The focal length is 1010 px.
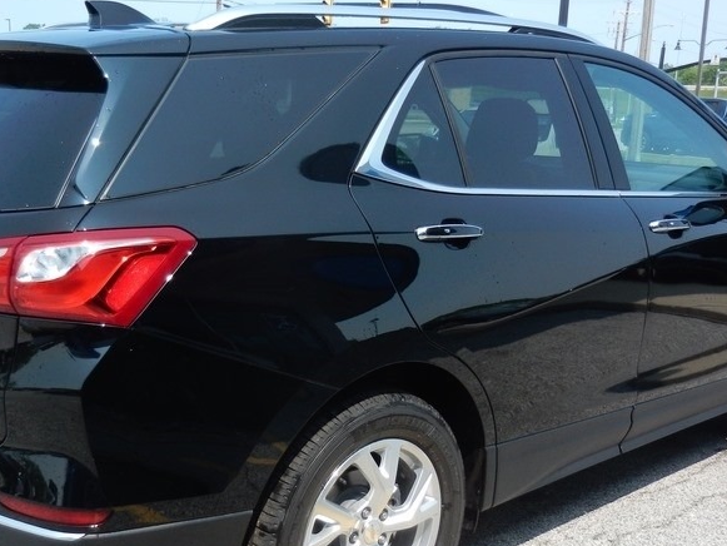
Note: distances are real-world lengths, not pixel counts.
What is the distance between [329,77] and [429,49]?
0.45 m

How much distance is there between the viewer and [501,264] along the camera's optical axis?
3.11 m

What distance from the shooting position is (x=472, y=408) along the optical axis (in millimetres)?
3098

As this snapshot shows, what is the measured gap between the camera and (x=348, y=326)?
8.64 feet

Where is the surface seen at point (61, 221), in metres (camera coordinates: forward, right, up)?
(2.30, -0.70, 0.12)

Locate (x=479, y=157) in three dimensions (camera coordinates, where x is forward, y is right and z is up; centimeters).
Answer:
(324, 37, 37)

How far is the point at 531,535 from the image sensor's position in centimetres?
385

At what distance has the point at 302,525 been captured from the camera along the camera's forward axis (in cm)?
261

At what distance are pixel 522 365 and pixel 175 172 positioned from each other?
1.34m

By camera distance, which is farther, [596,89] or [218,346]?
[596,89]

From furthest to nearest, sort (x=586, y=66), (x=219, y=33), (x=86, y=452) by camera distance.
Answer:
1. (x=586, y=66)
2. (x=219, y=33)
3. (x=86, y=452)

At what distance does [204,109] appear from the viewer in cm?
257

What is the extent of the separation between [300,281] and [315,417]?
0.38 m

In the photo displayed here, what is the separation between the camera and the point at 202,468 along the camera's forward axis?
7.88 ft

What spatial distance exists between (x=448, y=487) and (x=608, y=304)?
0.95m

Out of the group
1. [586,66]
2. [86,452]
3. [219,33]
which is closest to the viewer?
[86,452]

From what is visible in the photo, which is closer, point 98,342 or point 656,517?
point 98,342

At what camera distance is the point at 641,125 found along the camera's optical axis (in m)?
4.25

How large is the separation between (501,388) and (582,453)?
2.10 feet

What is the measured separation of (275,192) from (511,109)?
1.18 meters

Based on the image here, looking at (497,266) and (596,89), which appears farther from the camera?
(596,89)

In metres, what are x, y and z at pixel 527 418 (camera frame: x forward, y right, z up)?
(3.29, 0.53, -0.47)

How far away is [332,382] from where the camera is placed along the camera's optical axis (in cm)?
260
